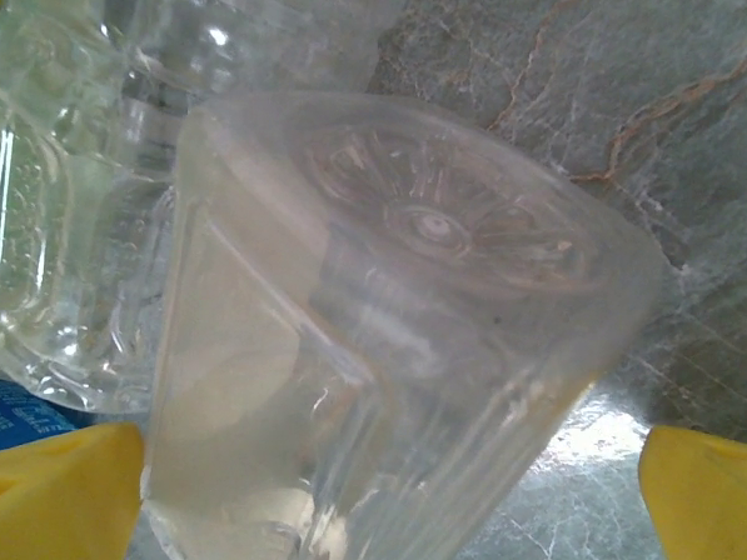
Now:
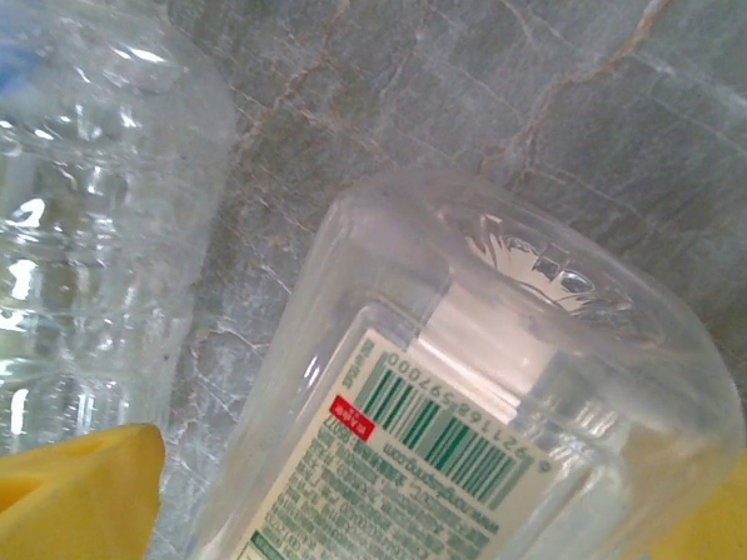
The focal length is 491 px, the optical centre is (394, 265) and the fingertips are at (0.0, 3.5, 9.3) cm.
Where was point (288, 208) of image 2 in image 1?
[477, 33]
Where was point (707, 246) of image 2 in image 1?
out of view
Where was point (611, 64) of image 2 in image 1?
out of view
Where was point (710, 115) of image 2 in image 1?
out of view
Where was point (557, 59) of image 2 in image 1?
out of view
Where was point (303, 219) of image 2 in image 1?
[496, 49]
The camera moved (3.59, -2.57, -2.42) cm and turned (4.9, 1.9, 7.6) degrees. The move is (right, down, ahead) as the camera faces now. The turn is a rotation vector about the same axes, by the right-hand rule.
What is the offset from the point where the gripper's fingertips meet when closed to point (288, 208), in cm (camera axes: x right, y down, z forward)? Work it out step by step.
Same point in image 1: (477, 33)
Lens distortion: small
With the camera's turn undone = (477, 33) rotated by (-4.9, -1.9, -7.6) degrees = (430, 76)
Parallax in x = 430 - 288 = 142 px
Pixels from centre = 430 - 394 = 36 px
Depth = (focal length · move right - pixels from centre · move ahead) / parallax = (491 · 3.59 - 36 · (-2.42)) / 142 = (1762.69 - (-87.12)) / 142 = 1849.81 / 142 = 13.0 cm
Right of the camera = (x - centre x) · depth / focal length = (288 - 394) · 13.0 / 491 = -2.8 cm
Down from the camera = (y - centre y) · depth / focal length = (208 - 265) · 13.0 / 491 = -1.5 cm
From the fingertips = (right, down, depth) - fingertips = (-2.8, -1.5, 13.0) - (0.0, 3.5, 9.3) = (-2.8, -5.0, 3.7) cm
Between the fingers? no
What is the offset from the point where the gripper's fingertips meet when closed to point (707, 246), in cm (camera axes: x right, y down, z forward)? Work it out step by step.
Same point in image 1: out of view, so can't triangulate
Depth ≈ 9.3 cm
Right of the camera = (x - centre x) · depth / focal length = (707 - 394) · 9.3 / 491 = 5.9 cm
Down from the camera = (y - centre y) · depth / focal length = (246 - 265) · 9.3 / 491 = -0.4 cm
From the fingertips = (right, down, depth) - fingertips = (5.9, -0.4, 9.3) - (0.0, 3.5, 9.3) = (5.9, -3.9, 0.0) cm
Between the fingers? no
